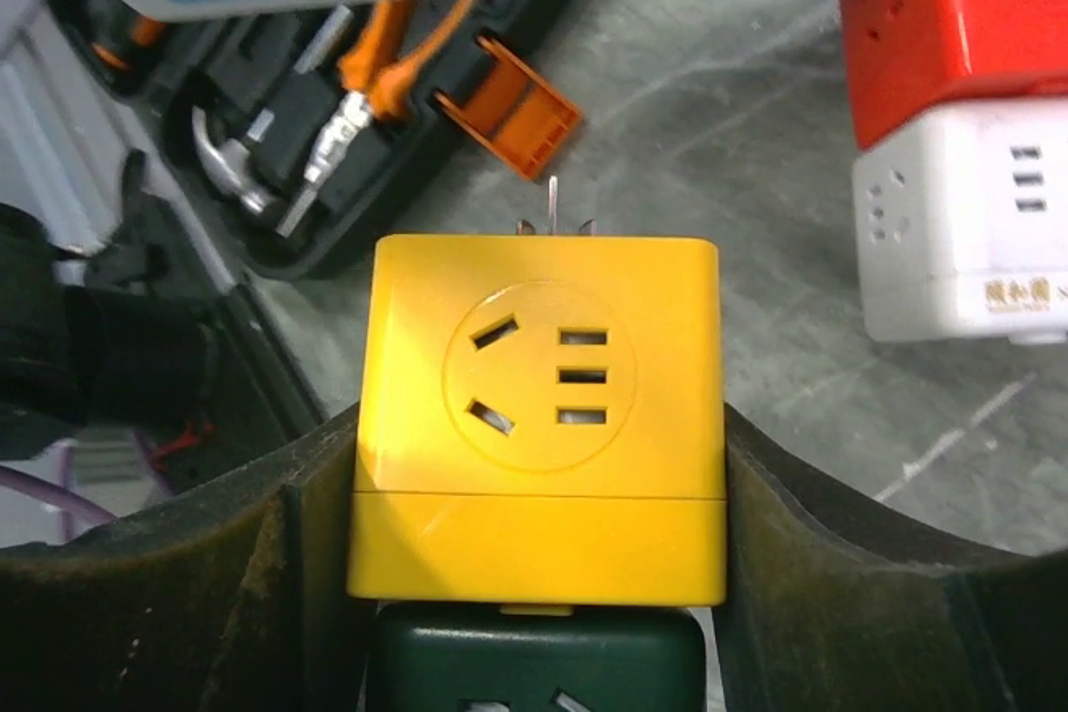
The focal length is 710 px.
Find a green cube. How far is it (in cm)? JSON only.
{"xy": [532, 654], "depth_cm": 10.4}
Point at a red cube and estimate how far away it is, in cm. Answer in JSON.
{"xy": [1011, 23], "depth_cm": 16.3}
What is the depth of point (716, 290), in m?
0.12
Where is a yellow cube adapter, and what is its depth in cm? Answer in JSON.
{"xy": [540, 371], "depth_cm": 11.1}
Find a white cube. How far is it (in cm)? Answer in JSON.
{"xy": [1011, 217], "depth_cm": 17.3}
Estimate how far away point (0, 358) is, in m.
0.23
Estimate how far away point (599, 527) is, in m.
0.10
